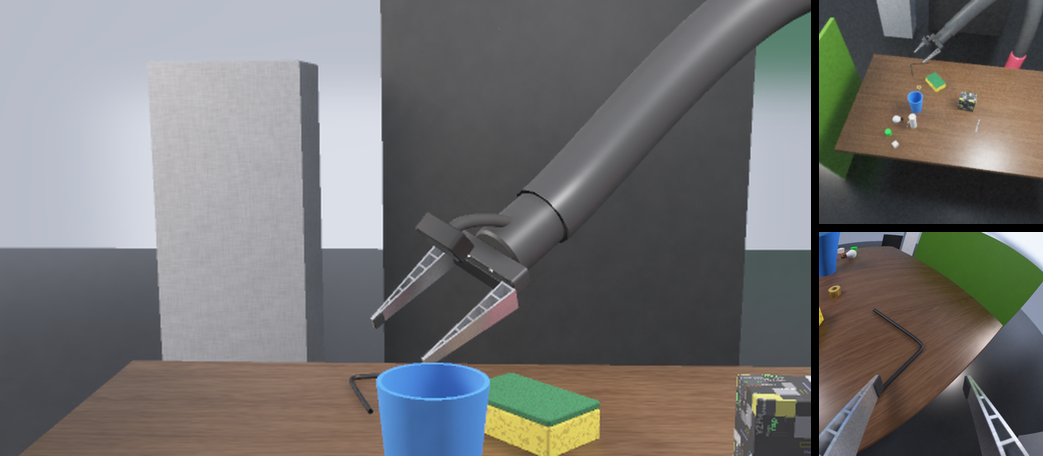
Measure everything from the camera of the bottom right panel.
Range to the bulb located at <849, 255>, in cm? 24 cm
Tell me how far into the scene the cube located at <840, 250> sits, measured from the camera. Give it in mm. 268 mm
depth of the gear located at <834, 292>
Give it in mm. 148 mm
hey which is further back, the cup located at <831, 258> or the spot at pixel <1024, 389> the spot at pixel <1024, 389>
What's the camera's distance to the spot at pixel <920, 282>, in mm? 267 mm
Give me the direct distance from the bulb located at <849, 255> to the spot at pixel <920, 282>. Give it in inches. 10 in
